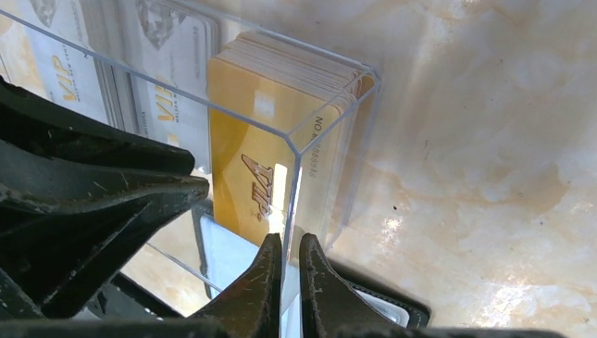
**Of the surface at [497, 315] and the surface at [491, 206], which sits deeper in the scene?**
The surface at [497, 315].

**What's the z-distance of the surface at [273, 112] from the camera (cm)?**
14.4cm.

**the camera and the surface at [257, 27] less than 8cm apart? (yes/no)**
No.

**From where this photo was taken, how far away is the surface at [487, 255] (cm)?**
16.5cm.

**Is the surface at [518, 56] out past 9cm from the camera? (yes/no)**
Yes.

